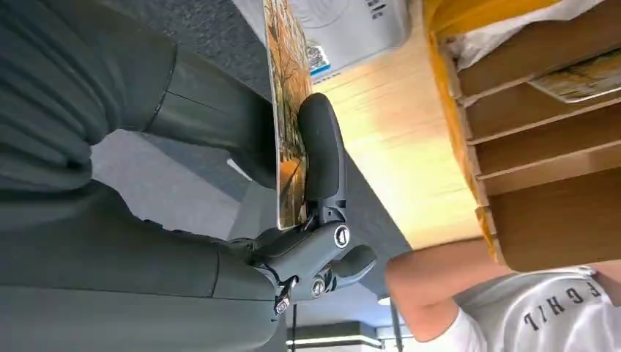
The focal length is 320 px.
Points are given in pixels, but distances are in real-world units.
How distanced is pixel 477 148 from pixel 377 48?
88 mm

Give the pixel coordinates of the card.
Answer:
(288, 110)

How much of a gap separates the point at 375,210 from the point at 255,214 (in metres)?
0.993

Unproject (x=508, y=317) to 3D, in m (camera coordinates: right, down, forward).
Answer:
(0.402, 0.283, 0.638)

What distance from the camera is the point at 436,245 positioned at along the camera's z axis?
532 mm

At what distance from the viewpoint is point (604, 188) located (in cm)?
21.3

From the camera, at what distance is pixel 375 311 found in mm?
4643

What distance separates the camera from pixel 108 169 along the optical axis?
168.6 cm

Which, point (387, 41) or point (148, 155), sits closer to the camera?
point (387, 41)

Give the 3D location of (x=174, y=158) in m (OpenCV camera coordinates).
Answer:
(-0.689, -0.104, 1.600)

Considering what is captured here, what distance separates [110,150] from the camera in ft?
5.084

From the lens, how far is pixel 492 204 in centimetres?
24.4

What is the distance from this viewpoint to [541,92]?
0.165 m

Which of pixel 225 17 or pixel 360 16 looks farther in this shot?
pixel 225 17

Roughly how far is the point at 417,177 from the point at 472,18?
235mm

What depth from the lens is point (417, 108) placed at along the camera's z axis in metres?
0.276

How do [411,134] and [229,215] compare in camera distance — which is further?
[229,215]

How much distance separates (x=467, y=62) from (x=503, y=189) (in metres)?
0.122
